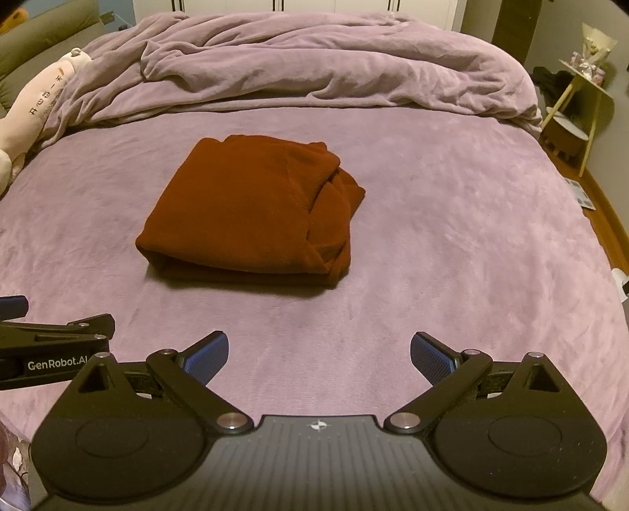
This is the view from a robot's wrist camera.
Depth of the rumpled purple duvet at (314, 66) from the viewer (millimeters)? Return JSON.
=> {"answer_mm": 535}
Depth of the spot at pixel (236, 157) from the viewer (millimeters)? Return JSON.
=> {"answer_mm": 389}
Depth of the spot at pixel (240, 323) from the viewer (millimeters)? Return JSON.
=> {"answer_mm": 284}
Depth of the spot at pixel (220, 204) from the viewer (millimeters)? Return JSON.
=> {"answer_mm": 310}
Depth of the spot at pixel (141, 444) from the viewer (millimeters)? Return JSON.
=> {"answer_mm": 43}
Depth of the spot at pixel (314, 297) from the viewer (millimeters)? Return JSON.
=> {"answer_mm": 302}
Where along the depth axis is the spot at pixel (390, 212), counting from the camera (millimeters)? Return JSON.
=> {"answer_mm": 384}
Please tell me the depth of the spot at pixel (274, 372) as seen from the camera. In millimeters, please. Return JSON.
=> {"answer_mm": 256}
